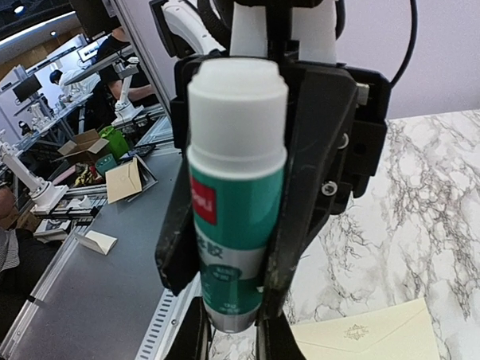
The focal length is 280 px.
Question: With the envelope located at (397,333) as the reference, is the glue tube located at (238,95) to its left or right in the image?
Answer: Left.

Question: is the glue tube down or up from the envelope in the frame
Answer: Up.

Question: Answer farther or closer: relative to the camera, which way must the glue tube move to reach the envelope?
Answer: Farther.

